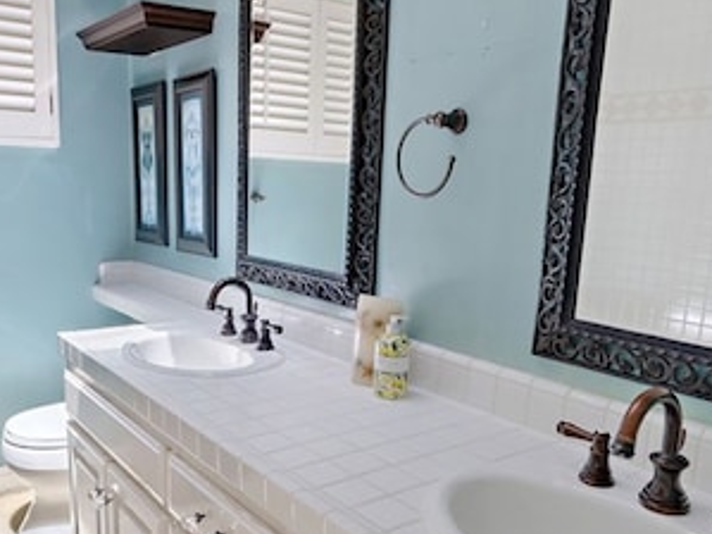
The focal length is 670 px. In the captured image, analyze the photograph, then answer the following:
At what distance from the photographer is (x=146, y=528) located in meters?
1.46

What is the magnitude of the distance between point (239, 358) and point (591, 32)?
1.13 metres

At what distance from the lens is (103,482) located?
166 centimetres

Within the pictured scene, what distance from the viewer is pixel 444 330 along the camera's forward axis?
1.52 m

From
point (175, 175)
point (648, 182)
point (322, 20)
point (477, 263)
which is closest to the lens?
point (648, 182)

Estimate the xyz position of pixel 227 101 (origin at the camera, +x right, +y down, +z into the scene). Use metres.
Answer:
(-0.42, -0.52, 2.17)

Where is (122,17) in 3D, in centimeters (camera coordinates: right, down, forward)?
(-75, -78, 212)

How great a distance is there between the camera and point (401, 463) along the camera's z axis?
3.71 feet

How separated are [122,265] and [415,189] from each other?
166 centimetres

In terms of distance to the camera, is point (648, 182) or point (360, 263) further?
point (360, 263)

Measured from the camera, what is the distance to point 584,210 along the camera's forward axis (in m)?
1.27

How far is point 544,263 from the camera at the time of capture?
1.32 meters

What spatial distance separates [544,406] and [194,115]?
1.58 metres

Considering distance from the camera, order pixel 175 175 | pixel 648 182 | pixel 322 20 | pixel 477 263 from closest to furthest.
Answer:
pixel 648 182 < pixel 477 263 < pixel 322 20 < pixel 175 175

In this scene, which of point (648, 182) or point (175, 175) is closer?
point (648, 182)

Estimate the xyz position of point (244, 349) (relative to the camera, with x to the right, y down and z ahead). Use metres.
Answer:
(-0.32, 0.23, 1.84)

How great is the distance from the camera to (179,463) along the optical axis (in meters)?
1.31

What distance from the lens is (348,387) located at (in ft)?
5.05

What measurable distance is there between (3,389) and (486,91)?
7.13 ft

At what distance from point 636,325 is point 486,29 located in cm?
64

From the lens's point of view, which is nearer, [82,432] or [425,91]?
[425,91]

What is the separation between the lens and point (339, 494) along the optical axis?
39.6 inches

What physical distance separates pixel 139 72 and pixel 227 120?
0.74m
